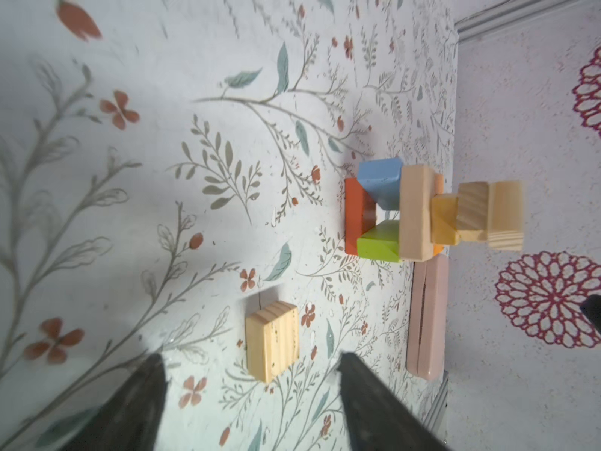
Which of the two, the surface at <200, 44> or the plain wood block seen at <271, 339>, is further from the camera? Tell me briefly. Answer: Farther: the plain wood block seen at <271, 339>
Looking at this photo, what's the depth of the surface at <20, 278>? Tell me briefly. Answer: It's 6.1 centimetres away.
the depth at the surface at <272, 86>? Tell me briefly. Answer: Depth: 14.5 centimetres.
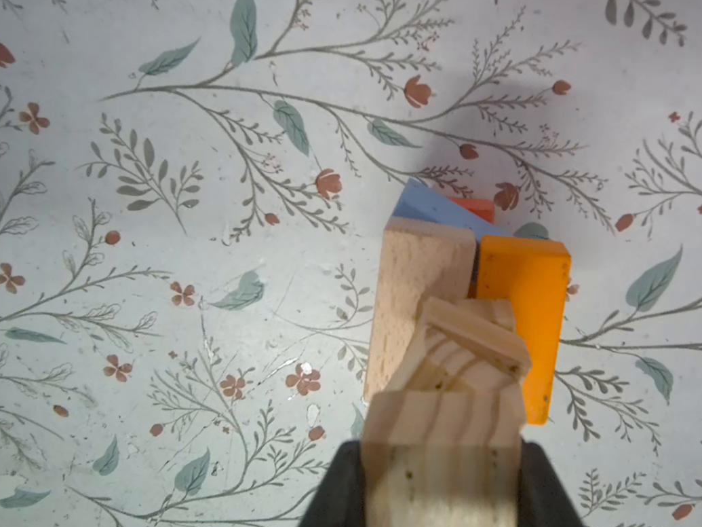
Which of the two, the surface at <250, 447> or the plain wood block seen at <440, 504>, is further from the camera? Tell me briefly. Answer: Farther: the surface at <250, 447>
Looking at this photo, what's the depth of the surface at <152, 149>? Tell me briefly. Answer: It's 21.5 centimetres away.
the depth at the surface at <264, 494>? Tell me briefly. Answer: Depth: 27.1 centimetres.
